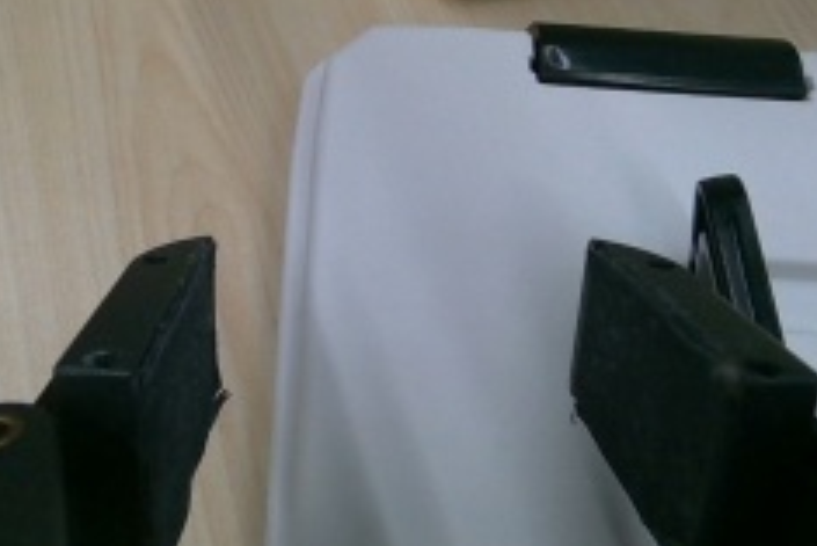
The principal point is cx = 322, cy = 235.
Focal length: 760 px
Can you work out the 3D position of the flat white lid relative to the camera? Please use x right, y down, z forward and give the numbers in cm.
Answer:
2.9, -0.4, 16.3
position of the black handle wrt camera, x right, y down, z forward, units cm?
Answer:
6.3, 0.1, 11.8
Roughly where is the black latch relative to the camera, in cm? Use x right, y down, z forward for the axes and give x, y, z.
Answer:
8.4, -4.3, 18.2
